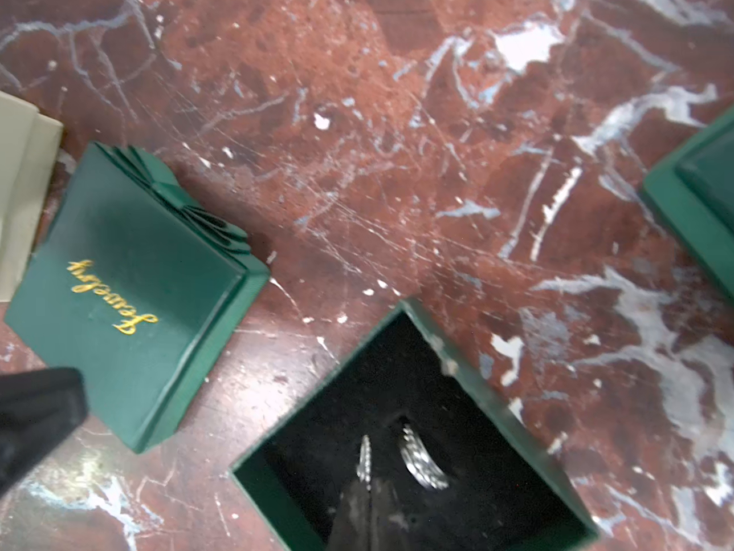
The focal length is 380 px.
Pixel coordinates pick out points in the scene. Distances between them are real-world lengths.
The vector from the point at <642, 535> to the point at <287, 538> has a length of 4.8 inches.
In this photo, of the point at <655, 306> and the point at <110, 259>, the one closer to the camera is the point at <655, 306>.
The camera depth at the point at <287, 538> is 5.0 inches.
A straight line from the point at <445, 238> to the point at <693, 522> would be 4.8 inches long.
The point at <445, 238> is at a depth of 5.7 inches.
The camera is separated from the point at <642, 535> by 5.2 inches.
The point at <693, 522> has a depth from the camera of 5.1 inches.
